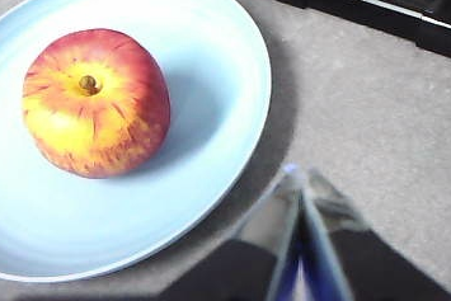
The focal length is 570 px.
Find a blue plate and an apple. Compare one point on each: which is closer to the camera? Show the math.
Blue plate: pixel (14, 216), depth ≈ 30.7 cm
Apple: pixel (95, 106), depth ≈ 26.7 cm
Depths: 26.7 < 30.7
Closer to the camera: apple
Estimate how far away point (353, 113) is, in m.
0.325
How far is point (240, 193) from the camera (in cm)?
30.6
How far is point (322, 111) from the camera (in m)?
0.328
